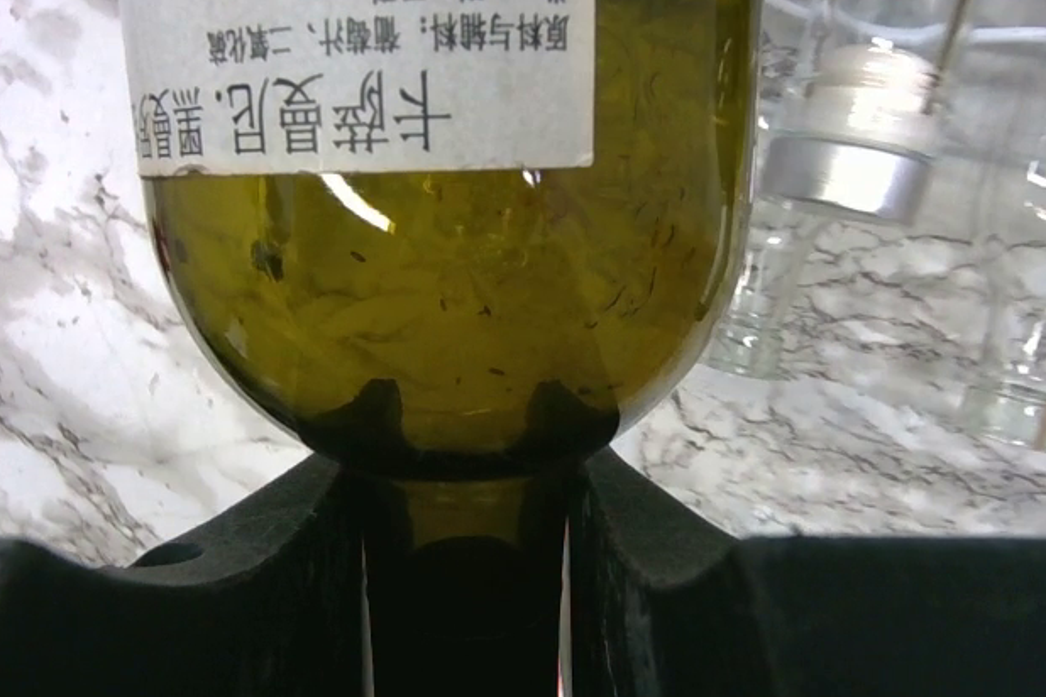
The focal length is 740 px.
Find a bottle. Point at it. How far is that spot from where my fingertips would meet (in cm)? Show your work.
Where the fingertips would meet: pixel (476, 414), depth ~ 14.9 cm
Bottle: pixel (442, 88), depth ~ 6.3 cm
Forward = object depth - fingertip depth = 6.3 - 14.9 = -8.6 cm
Right of the fingertips ~ 0.0 cm
Down from the fingertips ~ -3.9 cm
Total distance = sqrt(forward**2 + right**2 + down**2) = sqrt((-8.6)**2 + 0.0**2 + (-3.9)**2) = 9.4 cm
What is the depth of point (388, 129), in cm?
6.3
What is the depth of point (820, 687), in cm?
3.2
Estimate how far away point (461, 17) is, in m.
0.062
